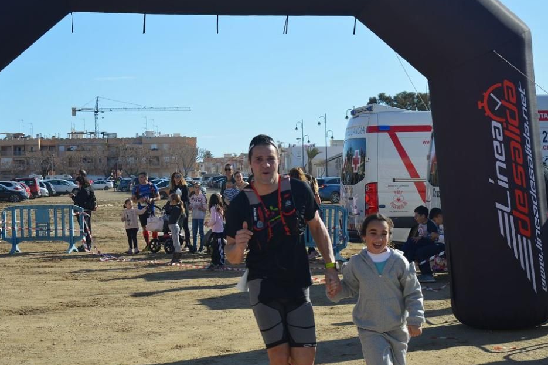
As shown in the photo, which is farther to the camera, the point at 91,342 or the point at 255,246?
the point at 91,342

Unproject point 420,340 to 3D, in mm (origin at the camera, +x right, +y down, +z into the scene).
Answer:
(1558, 1680, 7178)

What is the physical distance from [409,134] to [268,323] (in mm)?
11018

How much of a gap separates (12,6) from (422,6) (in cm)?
412

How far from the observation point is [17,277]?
12.3 metres

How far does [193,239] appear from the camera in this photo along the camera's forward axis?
16.0 metres

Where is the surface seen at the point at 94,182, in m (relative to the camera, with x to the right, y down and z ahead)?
(-21.27, 0.04, 79.82)

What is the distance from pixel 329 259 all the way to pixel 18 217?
28.1m

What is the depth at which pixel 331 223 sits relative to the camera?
14.2m

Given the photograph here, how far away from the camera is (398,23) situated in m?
7.17

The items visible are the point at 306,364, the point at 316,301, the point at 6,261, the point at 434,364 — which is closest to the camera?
the point at 306,364

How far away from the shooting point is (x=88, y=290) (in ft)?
35.2

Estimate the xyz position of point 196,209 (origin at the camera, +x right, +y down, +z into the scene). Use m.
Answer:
(-1.74, 0.60, 15.15)

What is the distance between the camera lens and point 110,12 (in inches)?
283

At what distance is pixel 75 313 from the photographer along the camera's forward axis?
892cm

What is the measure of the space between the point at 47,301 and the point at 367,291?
257 inches

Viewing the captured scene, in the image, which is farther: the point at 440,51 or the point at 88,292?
the point at 88,292

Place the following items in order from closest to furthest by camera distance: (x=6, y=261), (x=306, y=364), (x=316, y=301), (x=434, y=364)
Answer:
(x=306, y=364) → (x=434, y=364) → (x=316, y=301) → (x=6, y=261)

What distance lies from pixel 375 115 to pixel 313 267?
386 centimetres

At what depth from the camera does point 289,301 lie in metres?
4.54

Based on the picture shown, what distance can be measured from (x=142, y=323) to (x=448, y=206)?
392 cm

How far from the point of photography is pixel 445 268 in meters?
11.8
